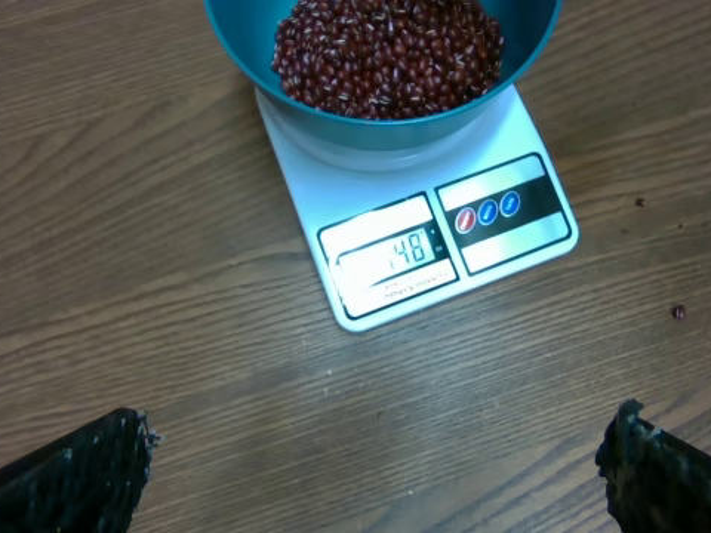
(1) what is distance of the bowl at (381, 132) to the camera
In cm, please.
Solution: Looks like 21.4 cm.
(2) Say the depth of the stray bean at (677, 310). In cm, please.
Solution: Around 27.8 cm.
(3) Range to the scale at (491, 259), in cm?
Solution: It's roughly 27.6 cm from the lens.
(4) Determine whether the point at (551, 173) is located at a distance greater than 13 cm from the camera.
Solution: yes
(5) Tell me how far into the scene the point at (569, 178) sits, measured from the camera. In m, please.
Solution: Maybe 0.301 m.
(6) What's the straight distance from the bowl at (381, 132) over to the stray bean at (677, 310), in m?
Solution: The distance is about 0.212 m.
